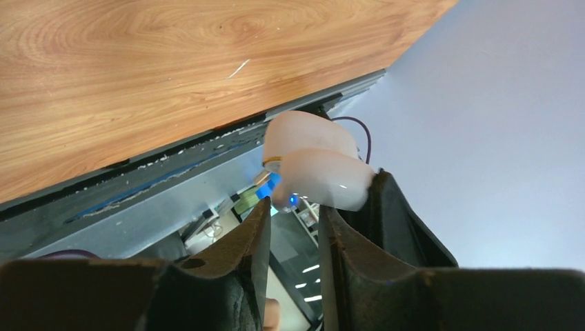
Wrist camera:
From the viewpoint of this photo, the surface at (435, 201) is 84.9 cm away.
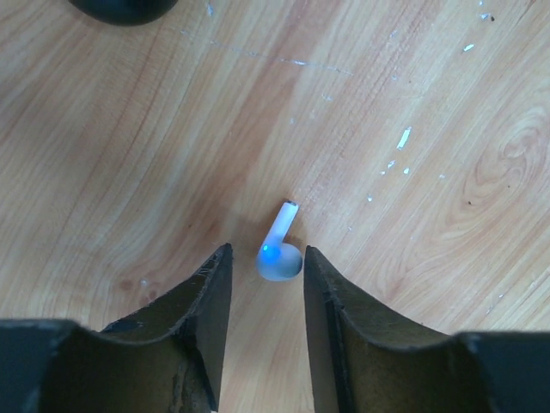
From the viewpoint of this photo, the surface at (404, 56) is 13.2 cm away.
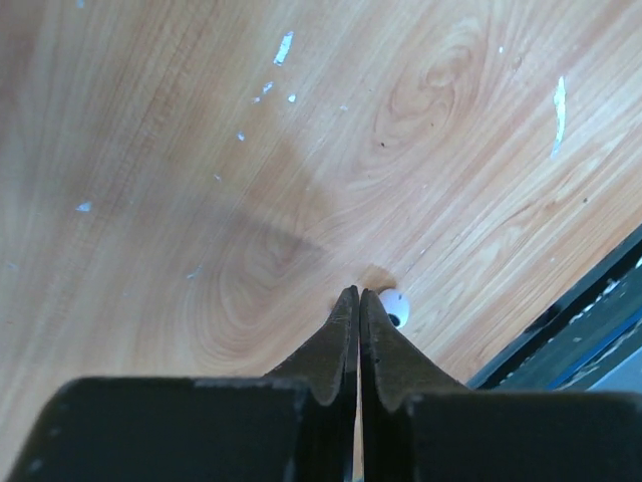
From the viewpoint of this photo, the surface at (74, 165) is 11.9 cm away.
